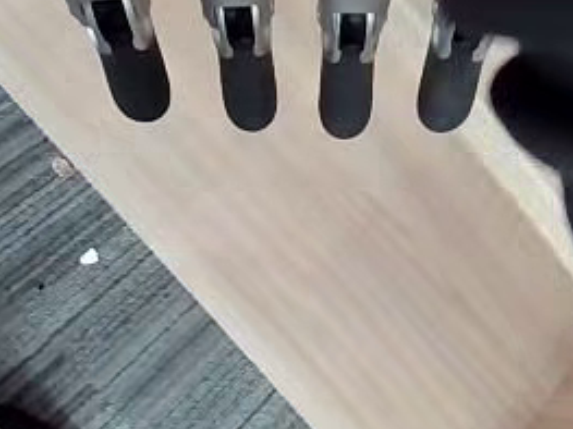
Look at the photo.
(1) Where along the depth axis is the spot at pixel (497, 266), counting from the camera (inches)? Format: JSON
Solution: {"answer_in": 27}
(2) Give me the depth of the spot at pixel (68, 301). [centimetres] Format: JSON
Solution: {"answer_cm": 59}
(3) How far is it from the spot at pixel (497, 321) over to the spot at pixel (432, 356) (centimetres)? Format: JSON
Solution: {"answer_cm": 9}
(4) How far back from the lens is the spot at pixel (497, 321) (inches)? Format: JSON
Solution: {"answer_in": 26}
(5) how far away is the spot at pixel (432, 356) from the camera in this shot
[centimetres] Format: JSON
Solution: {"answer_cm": 63}
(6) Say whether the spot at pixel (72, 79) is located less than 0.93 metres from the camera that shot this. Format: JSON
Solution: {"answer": true}
